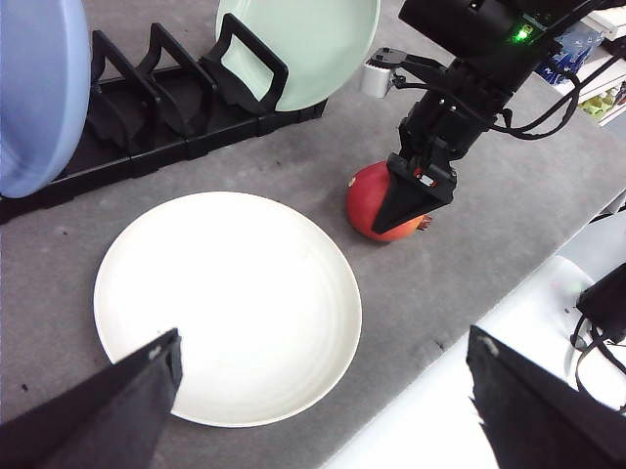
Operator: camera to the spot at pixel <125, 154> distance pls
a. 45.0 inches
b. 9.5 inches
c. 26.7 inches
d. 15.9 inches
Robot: d
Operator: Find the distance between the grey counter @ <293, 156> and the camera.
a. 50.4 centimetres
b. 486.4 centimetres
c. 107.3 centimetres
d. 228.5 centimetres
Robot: a
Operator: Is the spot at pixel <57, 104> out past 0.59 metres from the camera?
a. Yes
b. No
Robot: b
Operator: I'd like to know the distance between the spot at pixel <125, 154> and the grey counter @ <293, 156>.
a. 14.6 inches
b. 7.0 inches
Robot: b
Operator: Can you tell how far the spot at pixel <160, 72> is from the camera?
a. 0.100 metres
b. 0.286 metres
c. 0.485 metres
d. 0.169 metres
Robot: c
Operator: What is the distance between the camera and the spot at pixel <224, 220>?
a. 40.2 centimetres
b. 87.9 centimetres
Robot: a
